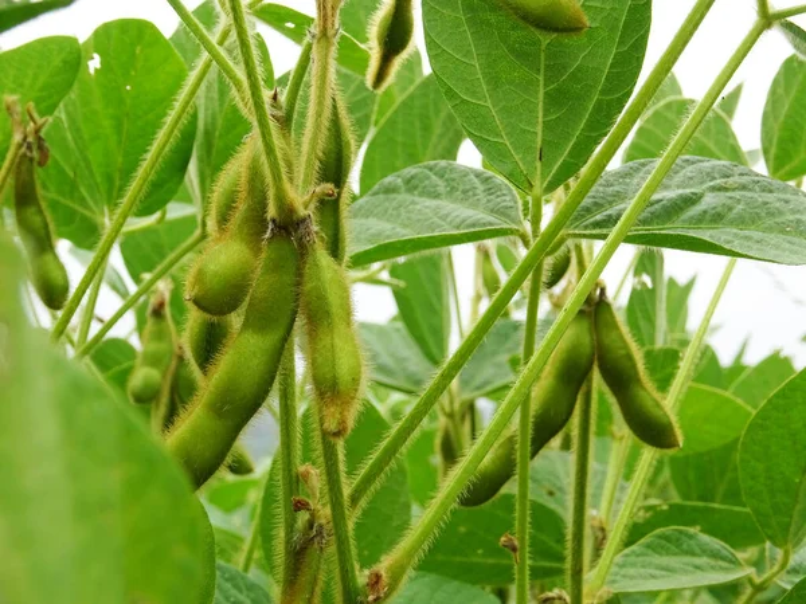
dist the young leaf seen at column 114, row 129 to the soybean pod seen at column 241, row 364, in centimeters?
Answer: 15.4 cm
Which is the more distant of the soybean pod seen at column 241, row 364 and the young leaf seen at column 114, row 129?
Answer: the young leaf
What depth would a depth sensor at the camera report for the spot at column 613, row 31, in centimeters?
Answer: 33.0 cm
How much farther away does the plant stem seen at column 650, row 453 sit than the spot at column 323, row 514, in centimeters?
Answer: 8.5 cm
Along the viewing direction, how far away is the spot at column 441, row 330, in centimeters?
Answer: 49.1 cm
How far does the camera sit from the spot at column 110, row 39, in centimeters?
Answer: 41.0 cm
